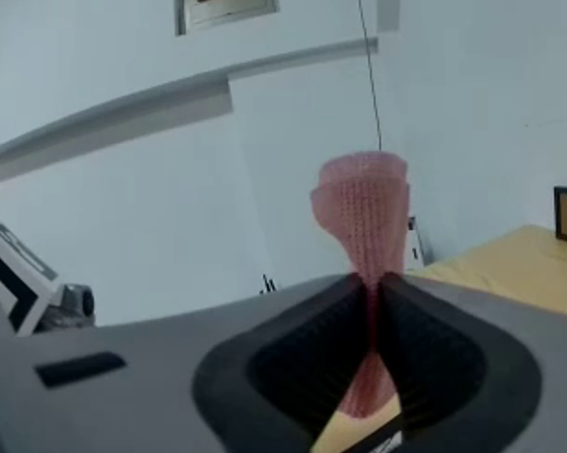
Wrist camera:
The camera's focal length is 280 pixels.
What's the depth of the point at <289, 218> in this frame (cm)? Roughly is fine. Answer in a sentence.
It's roughly 119 centimetres from the lens.

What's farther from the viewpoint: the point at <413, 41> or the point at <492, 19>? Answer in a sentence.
The point at <413, 41> is the farther one.

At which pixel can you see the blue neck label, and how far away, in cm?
I don't see a blue neck label.

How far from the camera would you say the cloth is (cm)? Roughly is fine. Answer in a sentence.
The cloth sits about 11 centimetres away.

